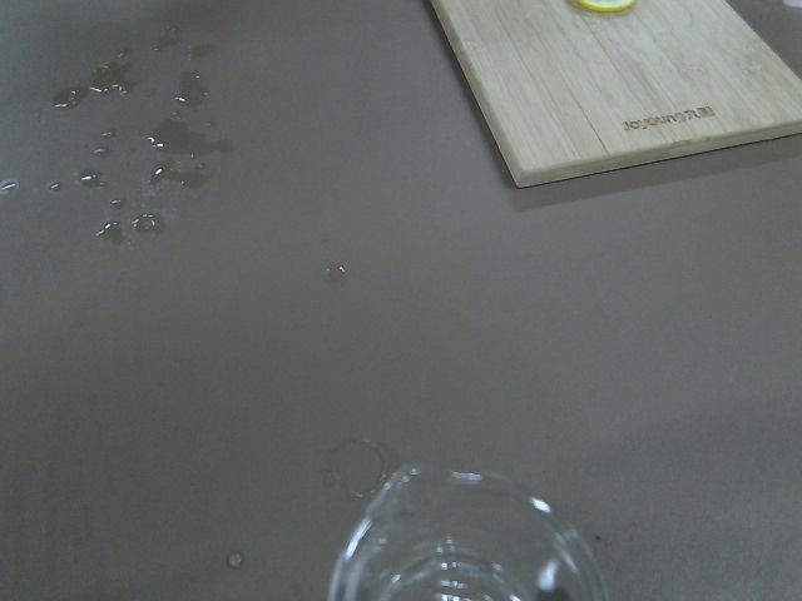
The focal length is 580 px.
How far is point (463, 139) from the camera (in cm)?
43.4
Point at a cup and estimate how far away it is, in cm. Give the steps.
Location: (444, 535)
Opposite edges: (352, 533), (578, 533)
Size in pixels = 578 - 352 = 226 px
Real size ≈ 11.1 cm
Depth = focal length * real size / size in pixels = 580 * 11.1 / 226 = 28.5 cm
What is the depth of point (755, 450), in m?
0.31
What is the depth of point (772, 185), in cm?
40.3
